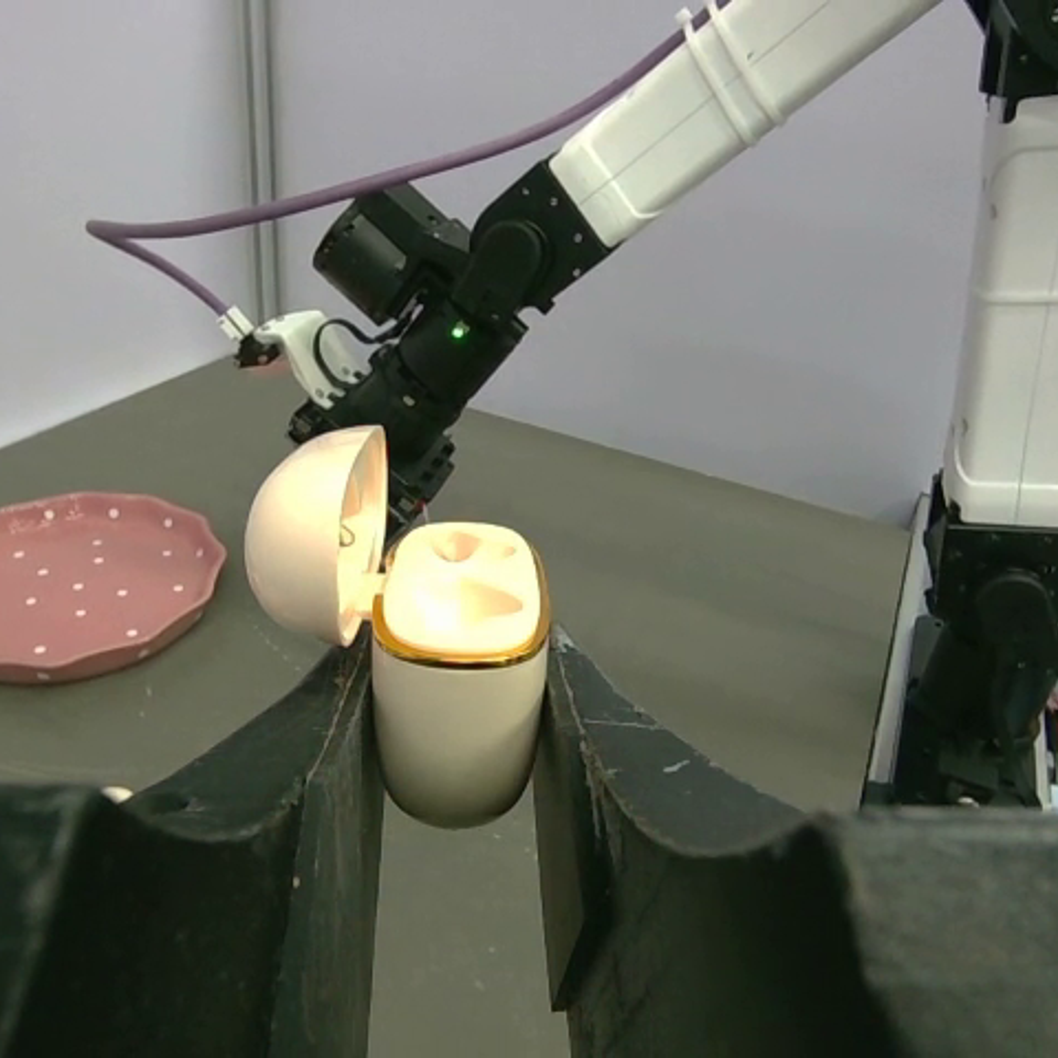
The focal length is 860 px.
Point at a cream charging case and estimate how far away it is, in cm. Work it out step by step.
Location: (455, 605)
Opposite edges: (306, 443), (528, 772)
Size in pixels = sqrt((528 - 306)**2 + (772 - 443)**2) = 397 px
Actual size ~ 5.1 cm
Distance = focal length * actual size / size in pixels = 860 * 5.1 / 397 = 11.0 cm
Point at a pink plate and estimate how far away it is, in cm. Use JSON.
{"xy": [58, 589], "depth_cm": 55.5}
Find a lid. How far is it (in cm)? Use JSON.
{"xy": [318, 516], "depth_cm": 10.1}
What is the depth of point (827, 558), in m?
0.670
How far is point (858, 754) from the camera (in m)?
0.487
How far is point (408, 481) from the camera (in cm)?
53.0
